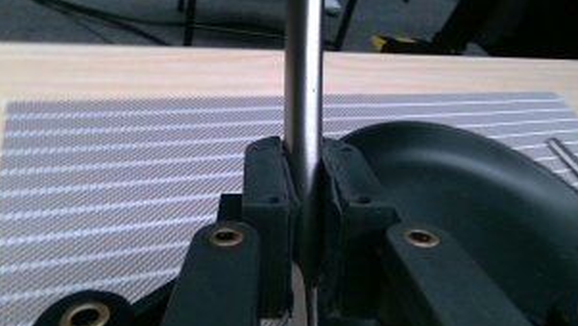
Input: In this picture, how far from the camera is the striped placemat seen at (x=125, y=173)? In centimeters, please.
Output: Depth: 21 centimeters.
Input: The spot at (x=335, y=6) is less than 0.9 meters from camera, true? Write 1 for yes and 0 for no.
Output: 0
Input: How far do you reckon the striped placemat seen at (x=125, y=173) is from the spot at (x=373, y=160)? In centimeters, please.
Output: Around 14 centimeters, point to point.
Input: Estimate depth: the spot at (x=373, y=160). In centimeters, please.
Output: About 24 centimeters from the camera.
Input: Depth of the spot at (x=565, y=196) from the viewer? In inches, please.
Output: Its depth is about 10 inches.
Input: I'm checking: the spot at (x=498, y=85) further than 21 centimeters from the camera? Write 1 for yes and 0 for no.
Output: 1
